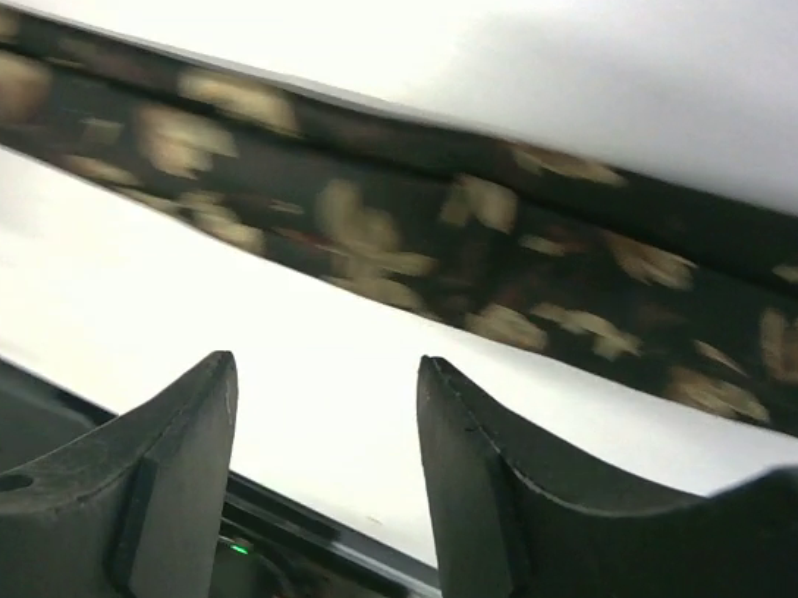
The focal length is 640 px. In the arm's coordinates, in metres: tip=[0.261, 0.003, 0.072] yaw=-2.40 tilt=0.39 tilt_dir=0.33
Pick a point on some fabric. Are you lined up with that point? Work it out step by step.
Fabric: pixel (775, 320)
Where the gripper would land: (386, 249)
Offset right in the picture ≈ 0.100 m
Offset up in the picture ≈ 0.004 m
Picture right, in the arm's axes = (cos(yaw), sin(yaw)) = (cos(-2.40), sin(-2.40)) = (-0.737, -0.675)
Picture up, in the arm's axes = (-sin(yaw), cos(yaw)) = (0.675, -0.737)
Move = offset right × picture right + offset up × picture up = 0.100 × (-0.737, -0.675) + 0.004 × (0.675, -0.737) = (-0.071, -0.070) m
Target = tip + move = (0.261, 0.003) + (-0.071, -0.070) = (0.190, -0.067) m
Length of the move = √((-0.071)² + (-0.070)²) = 0.100 m
Lined up (within 0.02 m)? 0.100 ≥ 0.02, so no
